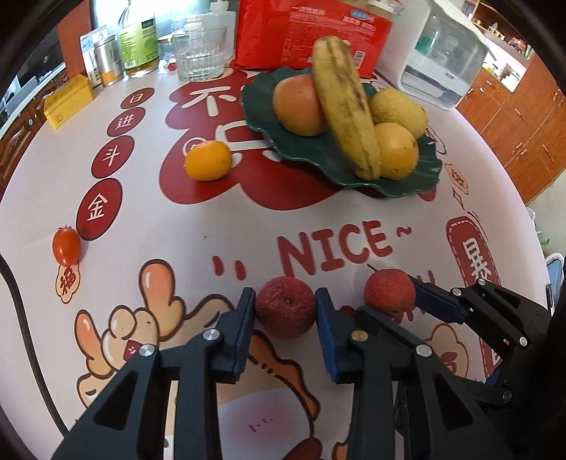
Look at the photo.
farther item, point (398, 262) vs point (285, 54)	point (285, 54)
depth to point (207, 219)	14.8 cm
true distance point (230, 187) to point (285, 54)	26.4 cm
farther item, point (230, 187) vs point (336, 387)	point (230, 187)
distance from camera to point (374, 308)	11.2 cm
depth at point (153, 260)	13.0 cm
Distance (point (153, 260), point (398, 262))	18.3 cm
